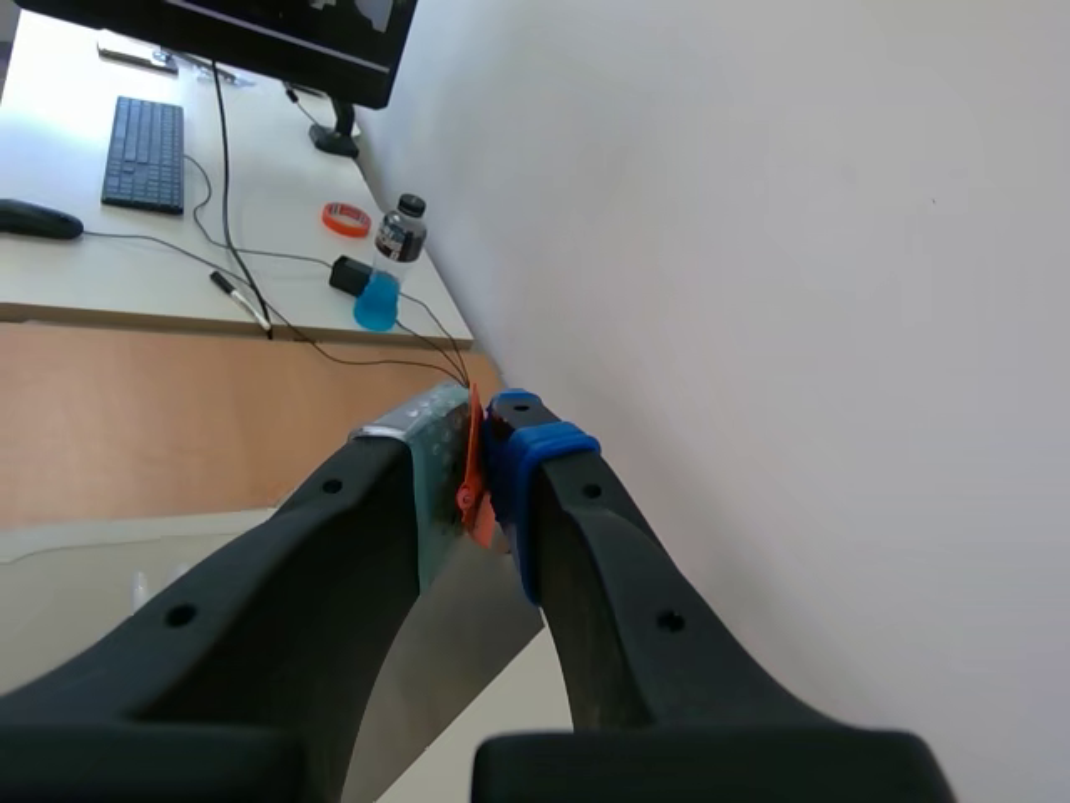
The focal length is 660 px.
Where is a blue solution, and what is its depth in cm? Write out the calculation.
Pixel: (377, 305)
Opposite edges: (374, 330), (379, 272)
Size in the image = √((379 - 374)² + (330 - 272)²) = 58 px
Actual size ≈ 9.3 cm
Depth = focal length · actual size / size in the image = 660 · 9.3 / 58 = 105.8 cm
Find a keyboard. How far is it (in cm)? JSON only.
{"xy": [142, 174], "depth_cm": 106.7}
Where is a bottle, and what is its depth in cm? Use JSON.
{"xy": [403, 233], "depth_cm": 94.7}
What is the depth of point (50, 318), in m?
0.809
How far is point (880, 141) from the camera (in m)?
0.603
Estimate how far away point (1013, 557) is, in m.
0.514
